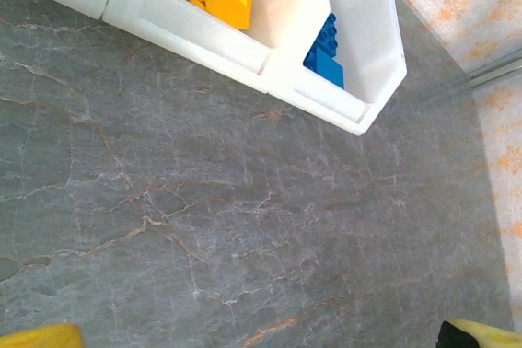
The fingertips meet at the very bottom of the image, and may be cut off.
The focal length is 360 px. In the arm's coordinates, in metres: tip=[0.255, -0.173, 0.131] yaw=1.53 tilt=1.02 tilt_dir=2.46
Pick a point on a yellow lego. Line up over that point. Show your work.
Yellow lego: pixel (227, 0)
Where the gripper would land: (92, 331)
Gap right in the image ≈ 0.050 m
Gap up in the image ≈ 0.213 m
Image right, in the arm's axes = (cos(yaw), sin(yaw)) = (cos(1.53), sin(1.53)) = (0.041, 0.999)
Image up, in the arm's axes = (-sin(yaw), cos(yaw)) = (-0.999, 0.041)
Move = gap right × image right + gap up × image up = 0.050 × (0.041, 0.999) + 0.213 × (-0.999, 0.041) = (-0.211, 0.059) m
New position = tip + move = (0.255, -0.173) + (-0.211, 0.059) = (0.044, -0.114) m
Distance to move = √((-0.211)² + 0.059²) = 0.219 m
Lined up before moving (within 0.02 m)? 0.219 ≥ 0.02, so no
